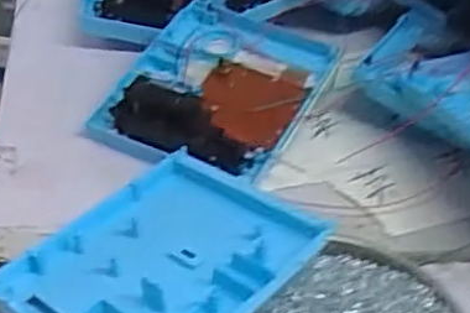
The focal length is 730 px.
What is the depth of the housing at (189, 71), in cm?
54.1
